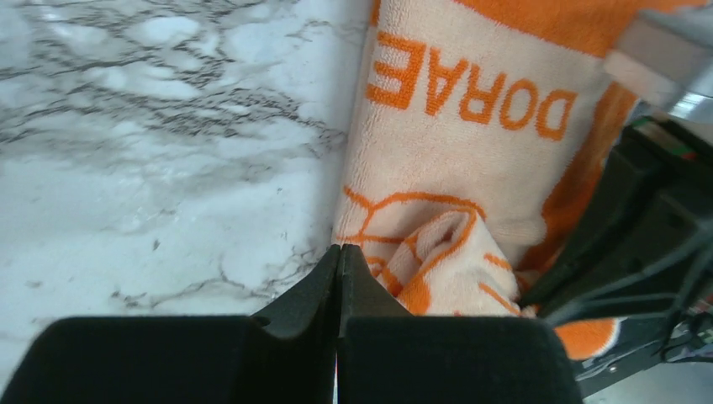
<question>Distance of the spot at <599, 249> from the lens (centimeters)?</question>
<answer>Approximately 19.2 centimeters</answer>
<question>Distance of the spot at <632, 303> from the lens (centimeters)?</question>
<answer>Approximately 20.3 centimeters</answer>
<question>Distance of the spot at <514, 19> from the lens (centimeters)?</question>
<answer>Approximately 17.5 centimeters</answer>
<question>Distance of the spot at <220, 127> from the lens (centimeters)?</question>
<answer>Approximately 16.8 centimeters</answer>
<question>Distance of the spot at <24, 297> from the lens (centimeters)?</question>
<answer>Approximately 17.2 centimeters</answer>
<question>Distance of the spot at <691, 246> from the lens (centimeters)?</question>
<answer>Approximately 14.9 centimeters</answer>
